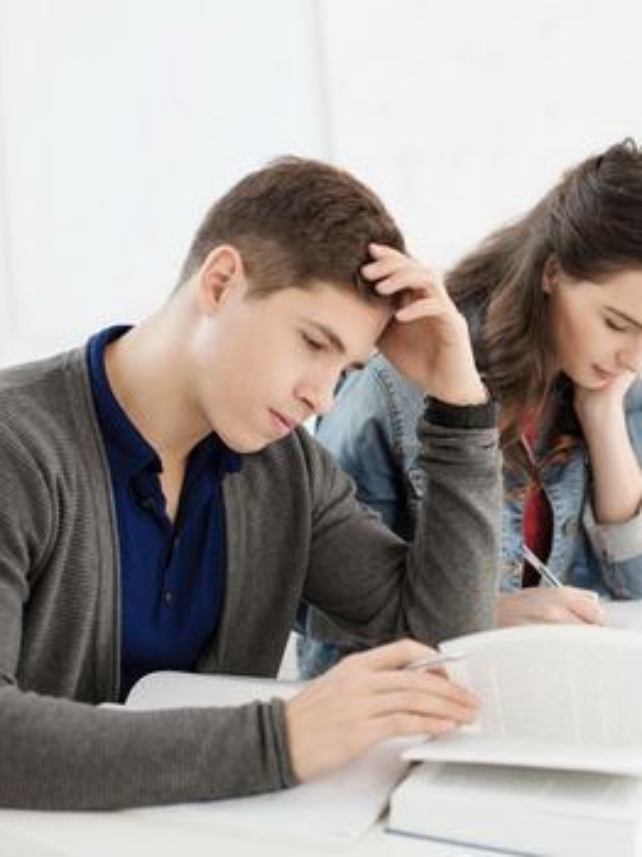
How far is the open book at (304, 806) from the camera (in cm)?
97.9
